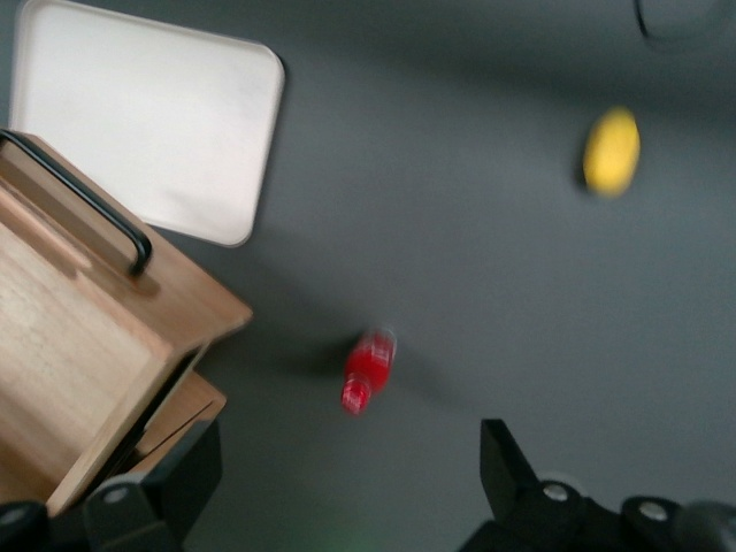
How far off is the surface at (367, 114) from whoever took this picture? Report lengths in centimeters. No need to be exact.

Its depth is about 59 cm.

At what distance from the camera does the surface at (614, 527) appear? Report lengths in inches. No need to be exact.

Roughly 4 in from the viewpoint.

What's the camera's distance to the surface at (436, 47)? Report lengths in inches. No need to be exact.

About 22 in.

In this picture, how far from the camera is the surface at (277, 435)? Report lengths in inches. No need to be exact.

I'd estimate 26 in.

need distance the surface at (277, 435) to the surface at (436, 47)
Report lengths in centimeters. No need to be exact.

About 59 cm, straight-line.

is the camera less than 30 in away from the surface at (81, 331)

Yes

